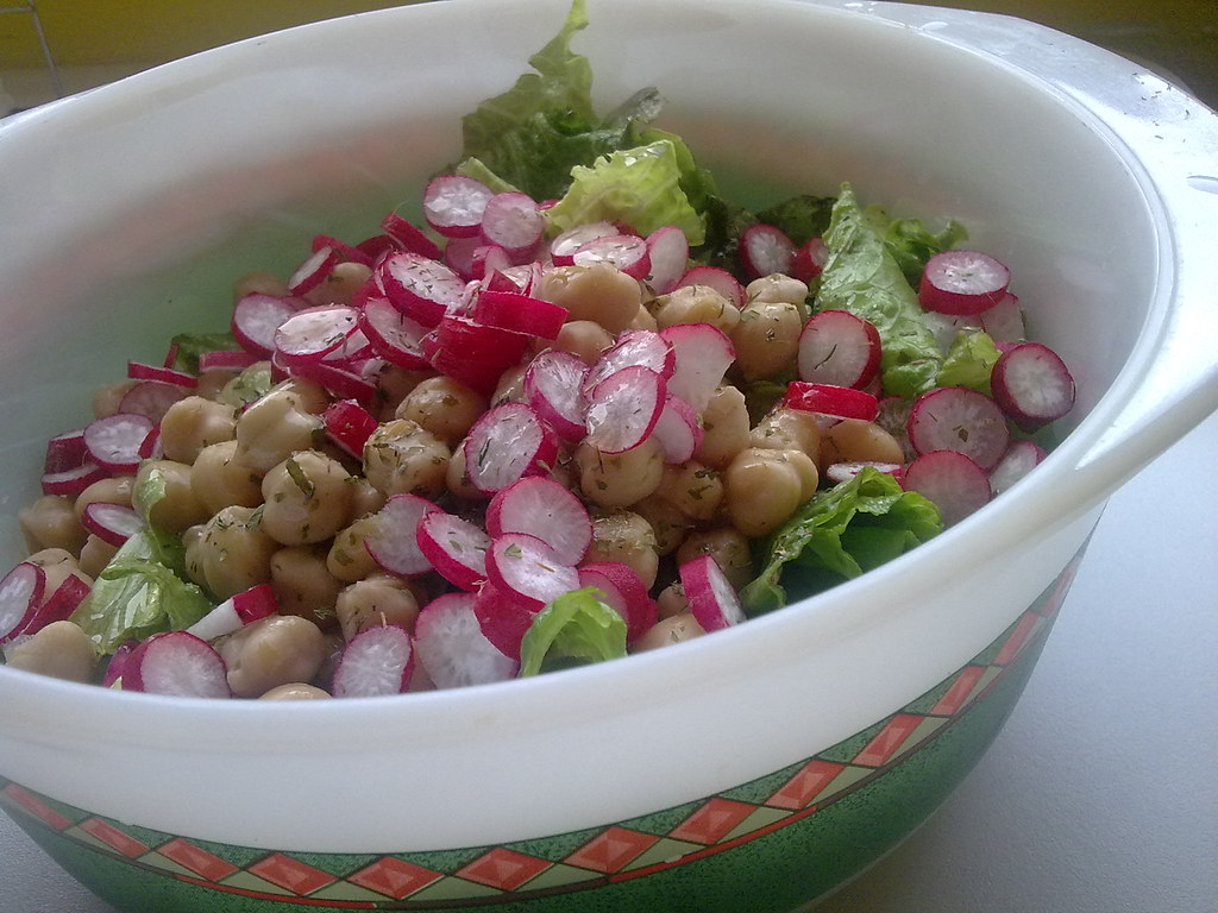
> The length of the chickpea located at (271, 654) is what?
0.015 metres
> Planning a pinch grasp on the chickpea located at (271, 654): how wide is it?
0.010 metres
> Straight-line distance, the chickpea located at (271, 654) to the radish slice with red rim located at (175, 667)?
0.014 metres
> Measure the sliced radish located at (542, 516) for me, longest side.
0.015 metres
